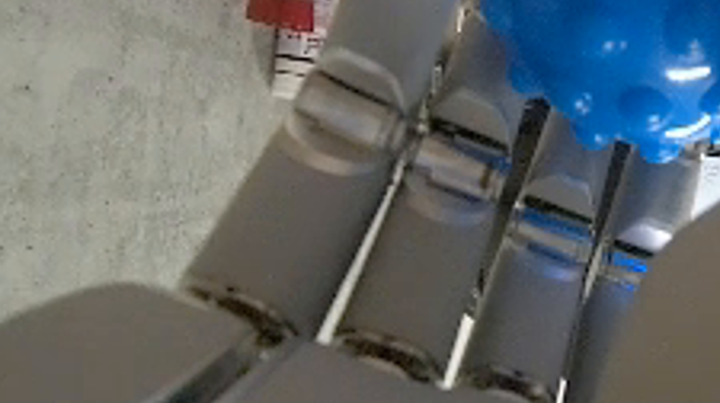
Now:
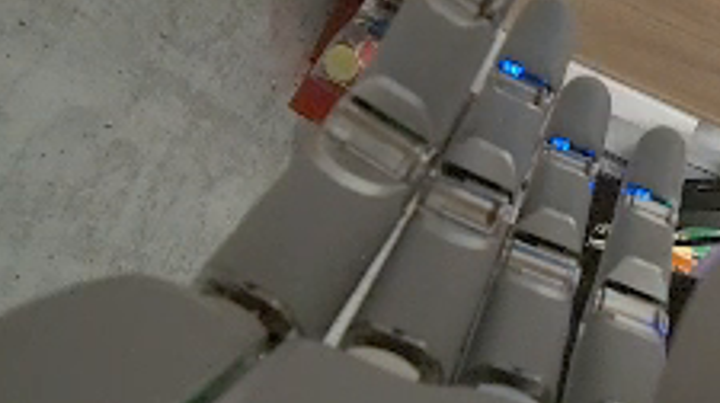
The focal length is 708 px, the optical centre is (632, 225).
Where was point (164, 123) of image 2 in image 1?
[151, 63]
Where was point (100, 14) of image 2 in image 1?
out of view
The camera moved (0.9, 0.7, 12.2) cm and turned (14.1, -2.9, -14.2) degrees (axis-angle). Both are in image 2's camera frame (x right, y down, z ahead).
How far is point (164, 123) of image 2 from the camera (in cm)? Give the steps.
In image 1: (151, 63)
Lens distortion: small, but non-square pixels can throw off triangulation
Estimated depth ≈ 66.2 cm
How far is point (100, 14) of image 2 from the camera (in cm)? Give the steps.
In image 1: out of view, so can't triangulate
Estimated depth ≈ 54.7 cm
